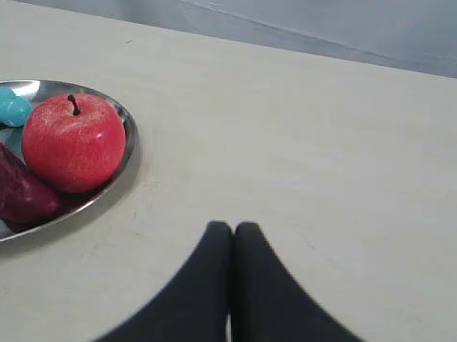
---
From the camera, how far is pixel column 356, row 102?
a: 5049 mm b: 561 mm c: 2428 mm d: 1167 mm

b

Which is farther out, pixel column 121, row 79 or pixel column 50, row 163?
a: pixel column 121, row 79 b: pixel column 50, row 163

a

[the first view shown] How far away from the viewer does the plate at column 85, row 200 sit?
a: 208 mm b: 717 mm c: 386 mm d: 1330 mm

c

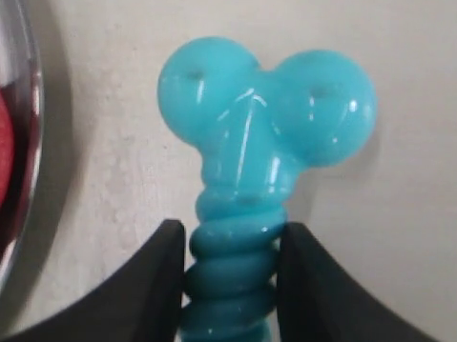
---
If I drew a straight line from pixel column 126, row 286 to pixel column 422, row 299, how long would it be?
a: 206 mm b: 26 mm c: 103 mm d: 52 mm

c

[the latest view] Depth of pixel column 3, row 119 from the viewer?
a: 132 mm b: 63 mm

a

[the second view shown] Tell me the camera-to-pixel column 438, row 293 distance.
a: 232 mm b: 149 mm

b

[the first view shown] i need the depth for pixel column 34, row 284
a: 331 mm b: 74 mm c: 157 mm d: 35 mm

a

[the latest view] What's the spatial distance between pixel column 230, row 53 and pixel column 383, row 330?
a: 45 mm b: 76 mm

b

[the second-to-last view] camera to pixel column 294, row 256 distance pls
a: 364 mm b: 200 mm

a

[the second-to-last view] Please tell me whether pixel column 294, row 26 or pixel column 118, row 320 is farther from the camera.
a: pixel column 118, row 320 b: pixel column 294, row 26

b

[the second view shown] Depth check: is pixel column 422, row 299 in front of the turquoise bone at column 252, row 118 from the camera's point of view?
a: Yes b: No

b

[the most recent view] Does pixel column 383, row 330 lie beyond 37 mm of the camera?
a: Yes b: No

a

